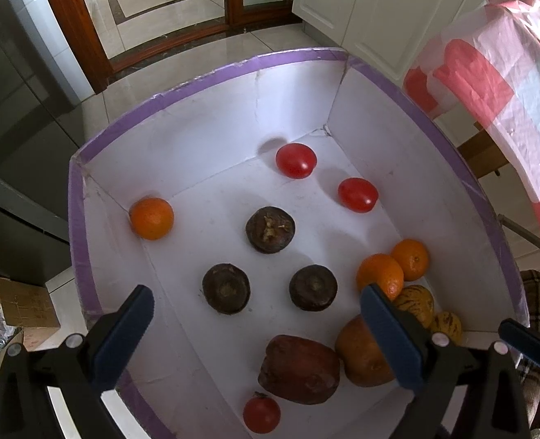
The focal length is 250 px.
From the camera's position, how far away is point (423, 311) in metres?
0.18

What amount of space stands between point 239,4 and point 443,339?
1.45 metres

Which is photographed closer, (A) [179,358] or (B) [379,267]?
(A) [179,358]

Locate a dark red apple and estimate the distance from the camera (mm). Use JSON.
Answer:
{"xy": [300, 369], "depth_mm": 154}

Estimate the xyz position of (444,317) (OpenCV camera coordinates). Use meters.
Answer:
(0.171, 0.096, 0.189)

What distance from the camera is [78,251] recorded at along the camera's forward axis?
0.356 ft

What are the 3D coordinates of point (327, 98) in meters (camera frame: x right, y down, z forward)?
(0.059, -0.123, 0.231)

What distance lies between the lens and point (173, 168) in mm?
210

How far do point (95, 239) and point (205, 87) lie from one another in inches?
5.07

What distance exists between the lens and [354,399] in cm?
18.7

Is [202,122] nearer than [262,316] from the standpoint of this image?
Yes

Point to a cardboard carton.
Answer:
(14, 308)

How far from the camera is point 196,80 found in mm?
151

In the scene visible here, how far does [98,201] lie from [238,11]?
1.34m

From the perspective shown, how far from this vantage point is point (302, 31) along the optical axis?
1096 millimetres

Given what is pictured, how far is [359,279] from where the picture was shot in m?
0.21

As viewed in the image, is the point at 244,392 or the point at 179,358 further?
the point at 244,392

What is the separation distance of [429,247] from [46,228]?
740mm

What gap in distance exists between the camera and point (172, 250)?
0.22 metres
